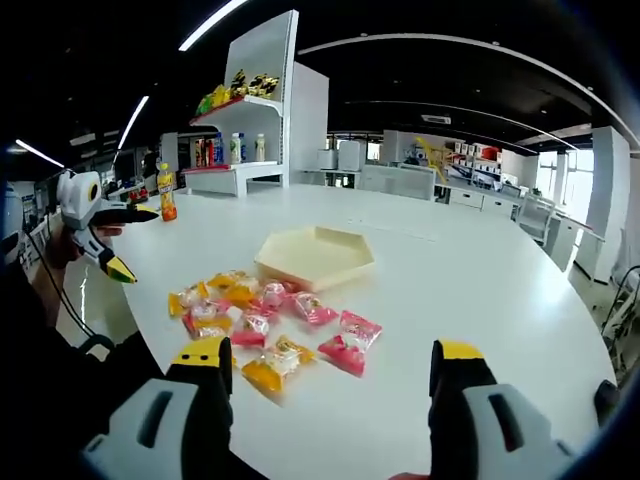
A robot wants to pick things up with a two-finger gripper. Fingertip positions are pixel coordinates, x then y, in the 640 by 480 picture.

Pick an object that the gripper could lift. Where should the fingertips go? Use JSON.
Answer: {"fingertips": [[337, 367], [372, 319]]}

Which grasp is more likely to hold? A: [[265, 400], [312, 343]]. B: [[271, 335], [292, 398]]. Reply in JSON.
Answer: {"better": "A", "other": "blocked"}

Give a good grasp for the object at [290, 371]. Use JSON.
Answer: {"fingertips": [[257, 392], [298, 339]]}

